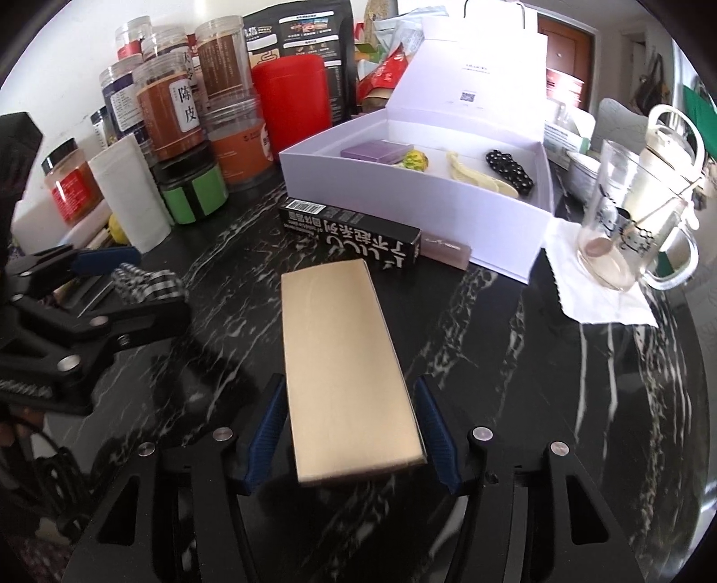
- the spot at column 411, row 92 distance to camera: 30.8 cm
- the spot at column 536, row 427 camera range: 11.1 cm
- less depth (the spot at column 123, row 243 vs the spot at column 502, row 227): the spot at column 502, row 227
- larger camera distance the spot at column 361, row 219 or the spot at column 224, row 360: the spot at column 361, row 219
- the spot at column 366, row 415 distance from viewpoint: 9.0 cm
- Euclidean the spot at column 123, row 243–the spot at column 224, row 360: 25.5 cm
